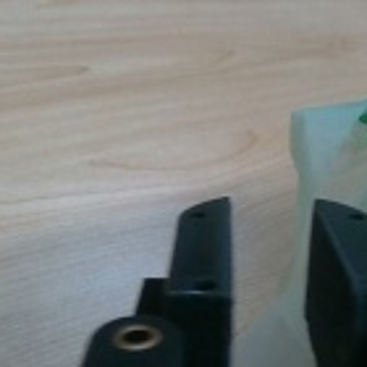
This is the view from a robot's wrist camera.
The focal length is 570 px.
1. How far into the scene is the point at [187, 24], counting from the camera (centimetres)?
Depth: 35.2cm.
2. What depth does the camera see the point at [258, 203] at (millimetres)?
Looks like 285mm.
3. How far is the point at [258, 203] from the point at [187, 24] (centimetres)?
The distance is about 13.0cm.
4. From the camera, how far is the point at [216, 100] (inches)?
Approximately 12.6in.
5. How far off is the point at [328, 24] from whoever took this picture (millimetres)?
About 416mm.
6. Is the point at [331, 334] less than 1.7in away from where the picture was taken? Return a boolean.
False
